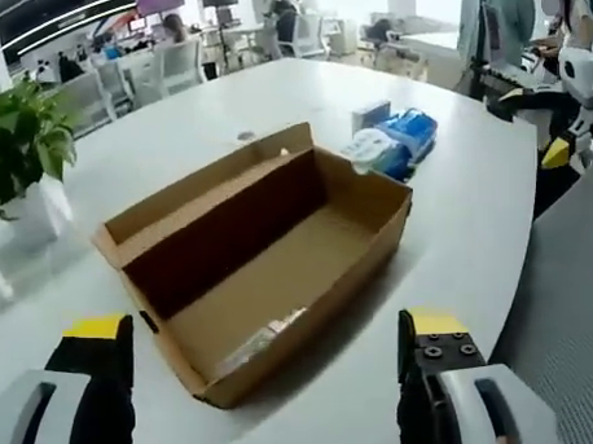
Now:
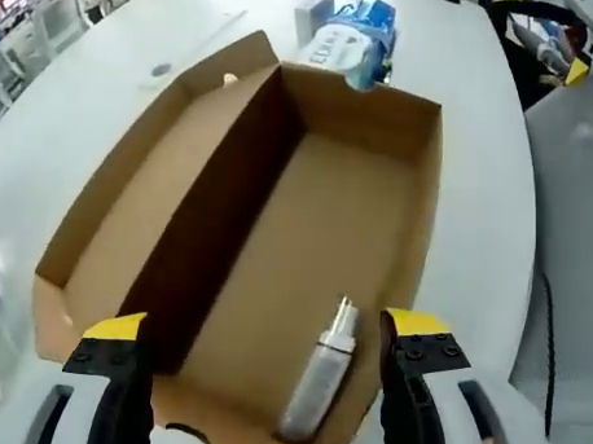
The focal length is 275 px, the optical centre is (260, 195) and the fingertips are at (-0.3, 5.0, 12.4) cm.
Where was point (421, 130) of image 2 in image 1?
[397, 209]
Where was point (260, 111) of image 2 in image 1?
[290, 176]
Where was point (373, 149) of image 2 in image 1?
[360, 220]
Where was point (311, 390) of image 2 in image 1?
[243, 349]
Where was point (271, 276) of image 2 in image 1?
[258, 279]
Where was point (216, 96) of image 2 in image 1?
[272, 161]
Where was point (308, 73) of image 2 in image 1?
[330, 157]
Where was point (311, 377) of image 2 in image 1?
[248, 344]
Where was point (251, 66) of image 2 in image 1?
[299, 146]
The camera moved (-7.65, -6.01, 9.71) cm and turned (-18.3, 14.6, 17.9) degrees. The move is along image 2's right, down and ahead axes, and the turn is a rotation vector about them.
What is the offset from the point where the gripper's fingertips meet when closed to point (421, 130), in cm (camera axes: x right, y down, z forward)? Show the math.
Match in image 1: (397, 209)
Lens distortion: too large to triangulate
Depth by eye ≈ 21.4 cm
Right of the camera ≈ 14.7 cm
Down from the camera ≈ -5.9 cm
Offset = (right, down, depth) - fingertips = (14.7, -5.9, 21.4) - (-0.3, 5.0, 12.4) = (15.0, -10.9, 9.0) cm
Is that point where the fingertips would close? no
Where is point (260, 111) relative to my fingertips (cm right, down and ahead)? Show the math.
Match in image 1: (290, 176)
Lens distortion: small
Corrected for the turn = (290, 176) rotated by (18.3, -14.6, -17.9) degrees = (197, 85)
Disparity in x = 197 - 260 = -63 px
Pixels from centre = 197 - 260 = -63 px
Depth = (focal length * move right - pixels from centre * move ahead) / disparity = (275 * (-7.65) - (-63) * 9.71) / (-63) = (-2103.75 - (-611.73)) / (-63) = -1492.02 / (-63) = 23.7 cm
Right of the camera ≈ 0.1 cm
Down from the camera ≈ -7.4 cm
Offset = (right, down, depth) - fingertips = (0.1, -7.4, 23.7) - (-0.3, 5.0, 12.4) = (0.4, -12.4, 11.3) cm
Is that point where the fingertips would close? no
